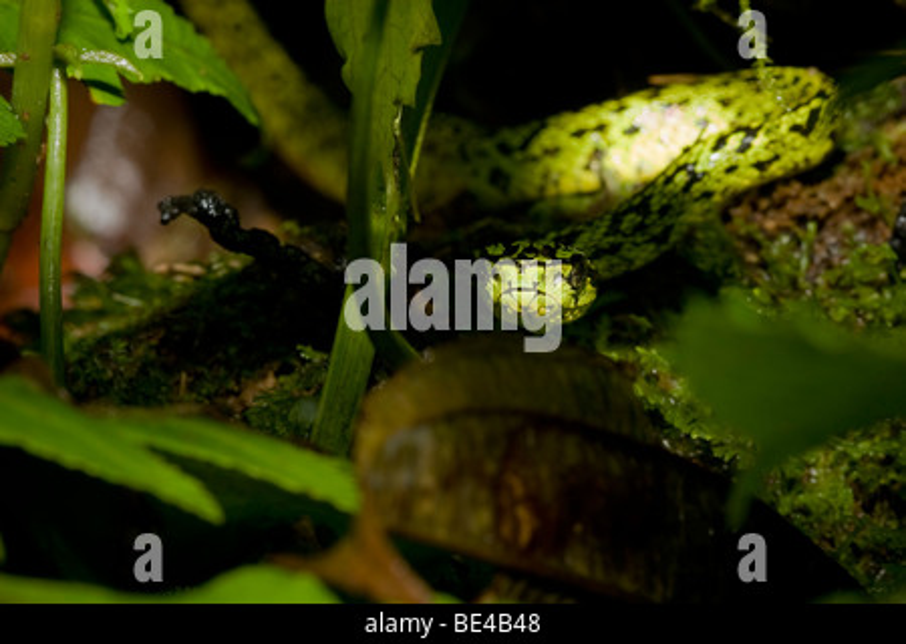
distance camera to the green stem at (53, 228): 10.3 inches
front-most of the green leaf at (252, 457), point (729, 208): The green leaf at (252, 457)
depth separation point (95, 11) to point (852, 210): 3.5 inches
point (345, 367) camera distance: 10.0 inches
